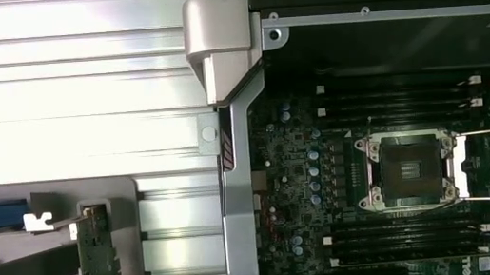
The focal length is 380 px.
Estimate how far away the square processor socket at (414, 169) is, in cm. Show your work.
Physical size ≈ 8.0 cm
Opposite edges: (366, 173), (451, 167)
Apparent size = sqrt((451 - 366)^2 + (173 - 167)^2) = 85 px
Distance from the camera = focal length * physical size / apparent size = 380 * 8.0 / 85 = 35.8 cm
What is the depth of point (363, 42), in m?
0.25
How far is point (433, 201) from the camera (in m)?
0.35
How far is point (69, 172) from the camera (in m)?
0.37
